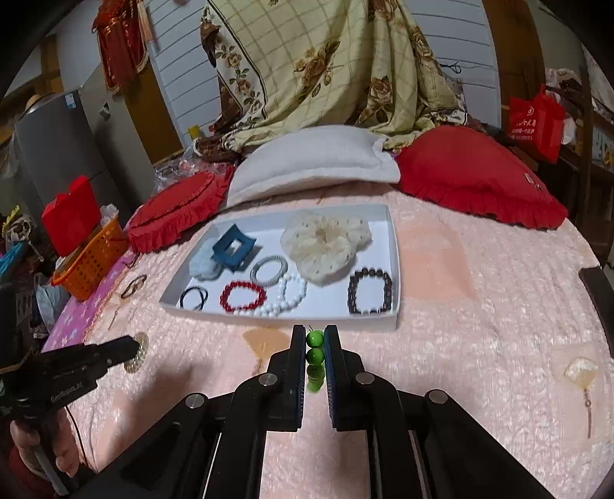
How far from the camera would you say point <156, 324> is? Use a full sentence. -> Point <156, 324> lies at roughly 326 millimetres from the camera.
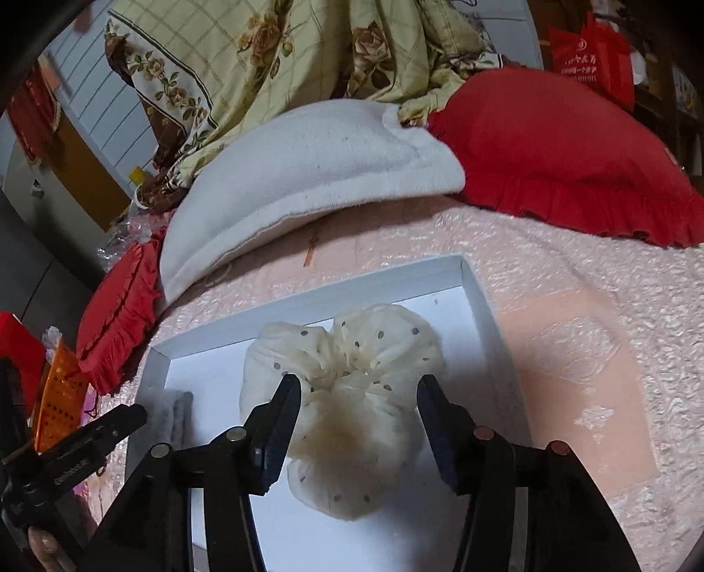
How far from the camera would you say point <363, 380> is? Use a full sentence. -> Point <363, 380> lies at roughly 143 millimetres from the camera.
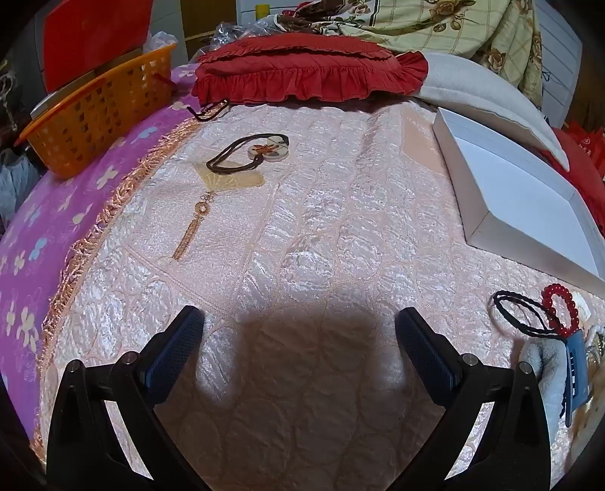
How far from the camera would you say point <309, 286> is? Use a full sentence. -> Point <309, 286> lies at roughly 121 millimetres from the camera.
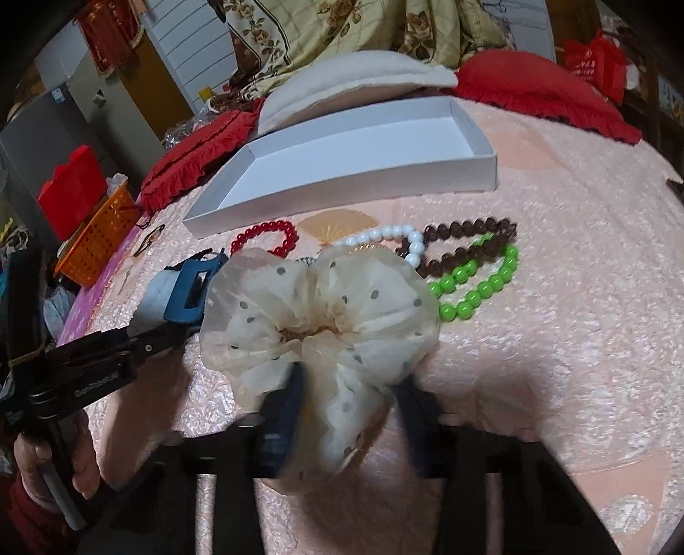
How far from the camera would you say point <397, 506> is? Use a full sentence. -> Point <397, 506> lies at roughly 91 millimetres from the camera.
